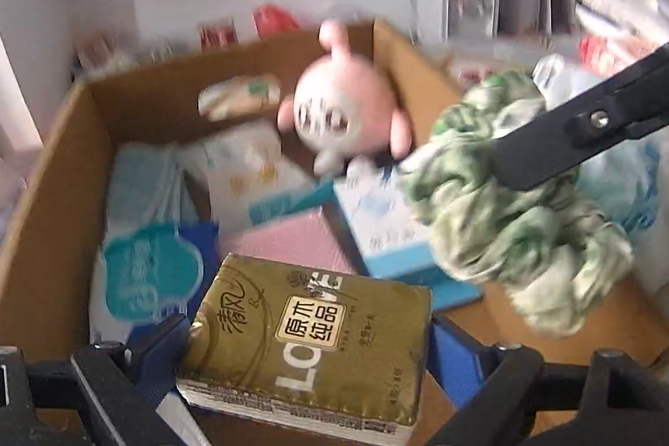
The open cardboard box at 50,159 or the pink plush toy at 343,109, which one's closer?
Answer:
open cardboard box
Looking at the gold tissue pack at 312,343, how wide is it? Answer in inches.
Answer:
2.5
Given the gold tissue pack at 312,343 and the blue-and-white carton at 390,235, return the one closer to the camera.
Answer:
gold tissue pack
